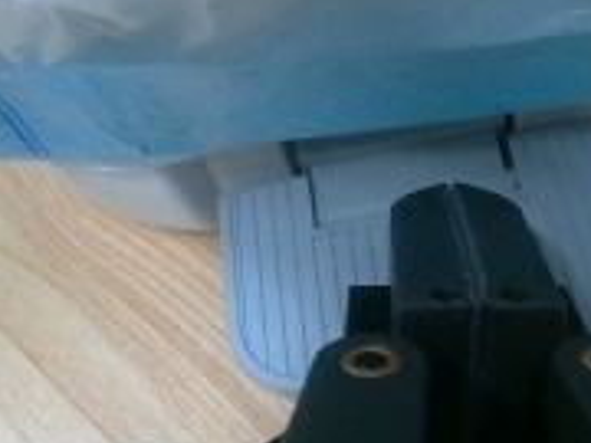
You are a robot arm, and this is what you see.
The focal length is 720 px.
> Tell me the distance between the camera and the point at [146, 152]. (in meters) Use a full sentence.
Along the camera's viewing axis, the point at [146, 152] is 0.109 metres out.
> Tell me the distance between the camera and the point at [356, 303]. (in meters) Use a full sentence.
Along the camera's viewing axis, the point at [356, 303] is 0.092 metres out.
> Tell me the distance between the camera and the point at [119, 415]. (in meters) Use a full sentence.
Along the camera's viewing axis, the point at [119, 415] is 0.128 metres out.
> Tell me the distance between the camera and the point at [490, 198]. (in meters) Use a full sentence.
Along the camera's viewing axis, the point at [490, 198] is 0.105 metres out.
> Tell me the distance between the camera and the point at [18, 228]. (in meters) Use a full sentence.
Along the camera's viewing axis, the point at [18, 228] is 0.157 metres out.
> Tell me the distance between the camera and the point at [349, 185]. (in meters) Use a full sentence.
Along the camera's viewing axis, the point at [349, 185] is 0.128 metres out.
